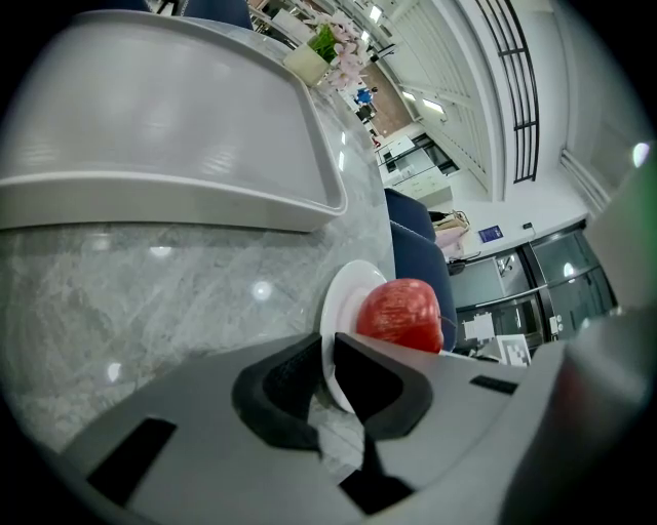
**Question:** As seen in the photo, which lies farther from the camera: the spot at pixel (362,130) or the spot at pixel (192,293)?
**Answer:** The spot at pixel (362,130)

**Question:** Would you say the spot at pixel (292,250) sits under 10 in away from the camera? Reply YES or NO.
**Answer:** YES

**Question:** depth from camera for the spot at pixel (200,163)
Measure in inches.
**Answer:** 2.6 in

